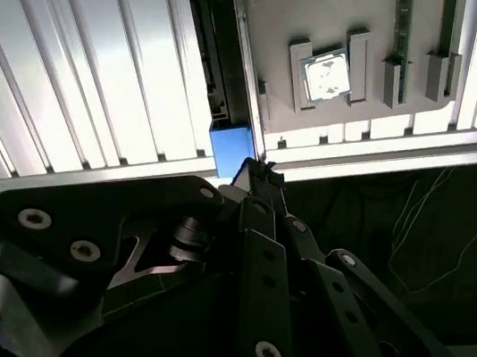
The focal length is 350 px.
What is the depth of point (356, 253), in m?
1.41
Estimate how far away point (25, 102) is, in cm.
32.5
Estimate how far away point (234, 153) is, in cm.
17.7
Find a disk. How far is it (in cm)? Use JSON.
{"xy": [230, 147], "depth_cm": 17.6}
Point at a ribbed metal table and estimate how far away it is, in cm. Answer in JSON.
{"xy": [86, 80], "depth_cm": 31.3}
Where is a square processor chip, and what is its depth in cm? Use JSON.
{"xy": [325, 78], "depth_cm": 28.8}
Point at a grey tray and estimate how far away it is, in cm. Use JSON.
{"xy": [308, 21], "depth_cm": 27.7}
